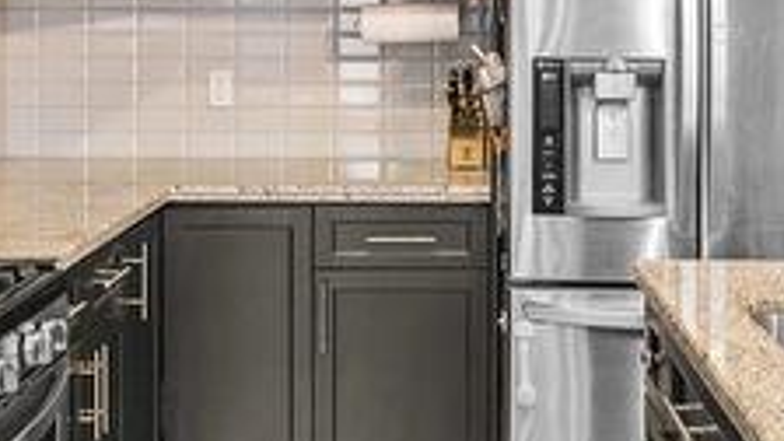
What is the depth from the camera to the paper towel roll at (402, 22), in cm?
380.5
